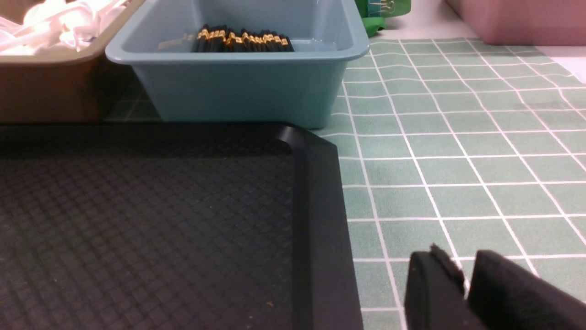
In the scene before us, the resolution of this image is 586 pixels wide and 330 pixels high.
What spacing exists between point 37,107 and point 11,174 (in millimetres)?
70

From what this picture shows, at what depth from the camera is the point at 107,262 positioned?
287mm

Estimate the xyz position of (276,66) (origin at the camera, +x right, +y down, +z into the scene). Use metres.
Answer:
(-0.022, -0.092, 0.358)

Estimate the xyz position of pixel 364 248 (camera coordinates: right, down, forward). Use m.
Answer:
(0.046, 0.055, 0.304)

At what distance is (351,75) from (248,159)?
0.715ft

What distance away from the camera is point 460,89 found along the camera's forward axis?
500 millimetres

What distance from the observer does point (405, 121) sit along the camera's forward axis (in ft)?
1.454

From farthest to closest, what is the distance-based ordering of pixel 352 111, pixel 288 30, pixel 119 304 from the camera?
1. pixel 288 30
2. pixel 352 111
3. pixel 119 304

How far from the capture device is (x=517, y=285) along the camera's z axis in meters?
0.088

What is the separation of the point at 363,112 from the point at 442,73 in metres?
0.151

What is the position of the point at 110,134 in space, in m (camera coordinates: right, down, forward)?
(-0.184, -0.037, 0.403)

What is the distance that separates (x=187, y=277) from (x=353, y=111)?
266mm

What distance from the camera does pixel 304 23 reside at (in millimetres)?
609

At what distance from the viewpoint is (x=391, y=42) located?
0.619 m

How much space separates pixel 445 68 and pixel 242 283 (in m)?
0.412

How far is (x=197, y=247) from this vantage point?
0.298 meters

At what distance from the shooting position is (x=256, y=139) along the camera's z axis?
1.330 ft

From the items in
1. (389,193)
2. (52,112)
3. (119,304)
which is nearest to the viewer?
(119,304)

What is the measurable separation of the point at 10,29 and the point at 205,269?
1.263 ft

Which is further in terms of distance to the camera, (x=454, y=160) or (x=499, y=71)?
(x=499, y=71)

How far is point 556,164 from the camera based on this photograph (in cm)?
38.3

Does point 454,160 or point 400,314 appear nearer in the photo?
point 400,314

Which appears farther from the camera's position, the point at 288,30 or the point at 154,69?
the point at 288,30
